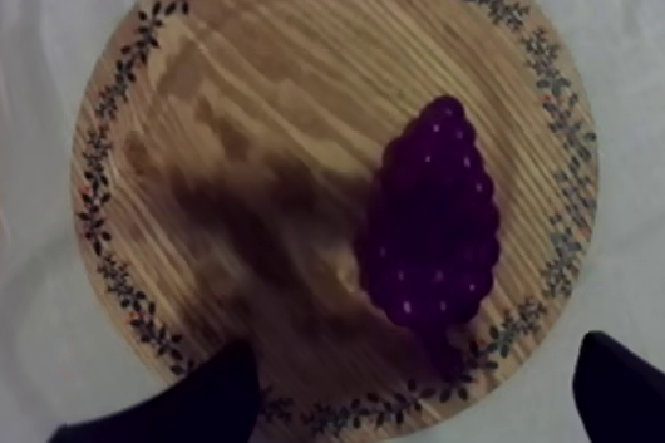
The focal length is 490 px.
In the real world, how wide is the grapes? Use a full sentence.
A gripper closing on the grapes needs an opening of about 3.1in.
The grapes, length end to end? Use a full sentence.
A ruler laid along the grapes would read about 4.9in.
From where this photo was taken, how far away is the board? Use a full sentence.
Seen from the camera, the board lies at a depth of 10.8in.
